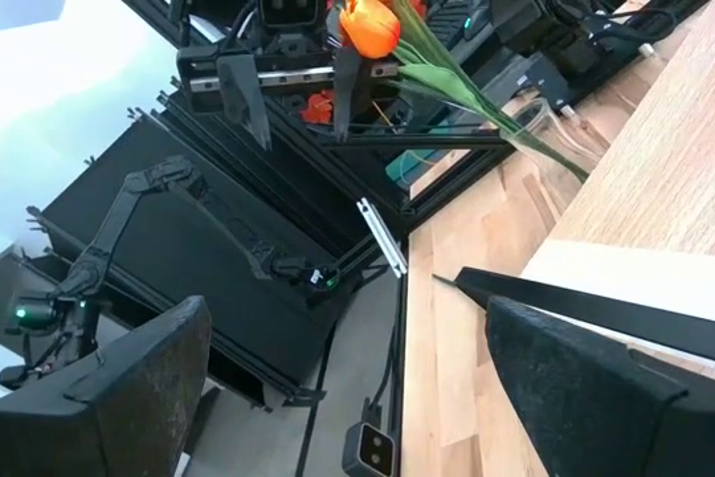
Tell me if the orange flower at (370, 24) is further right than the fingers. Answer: yes
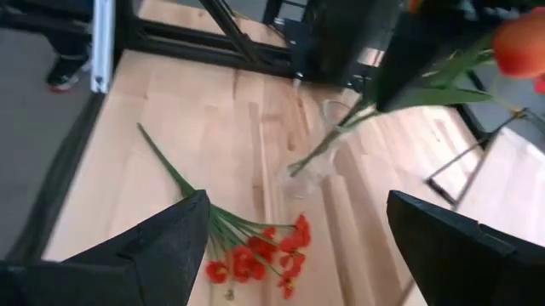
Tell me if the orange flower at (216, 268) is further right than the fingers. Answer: no
